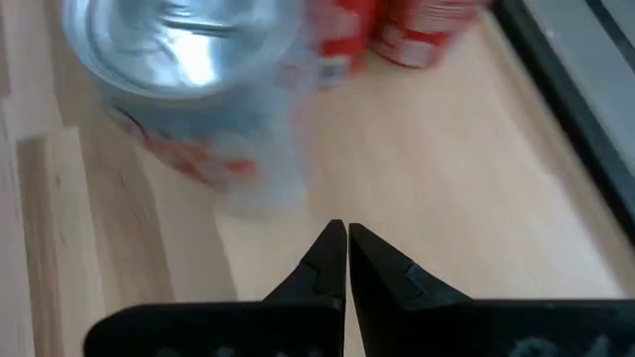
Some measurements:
Input: Let me know whether the spot at <314, 143> is farther from the camera than 110 millimetres. Return a boolean.
Output: True
Input: What distance is there between the spot at <21, 103> and the spot at <155, 234>? Use mm.
Output: About 153 millimetres
Input: how far away is the spot at <155, 234> from the camera in this shot
Use mm.
Output: About 224 millimetres
Input: I'm trying to figure out how much farther back the spot at <21, 103> is than the spot at <499, 240>. Any idea? Use mm.
Output: About 33 millimetres
